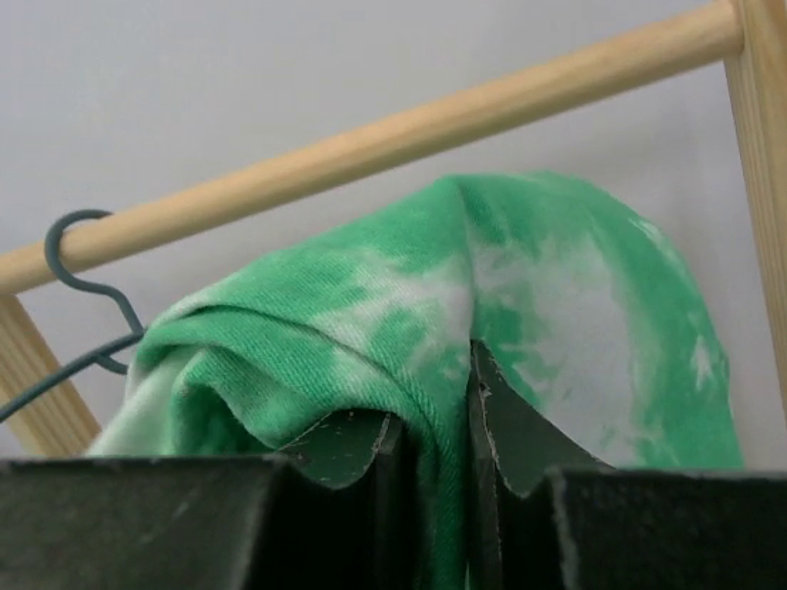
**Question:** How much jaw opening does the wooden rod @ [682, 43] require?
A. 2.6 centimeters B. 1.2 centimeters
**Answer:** A

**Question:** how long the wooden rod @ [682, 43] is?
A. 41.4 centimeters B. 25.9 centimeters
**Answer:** A

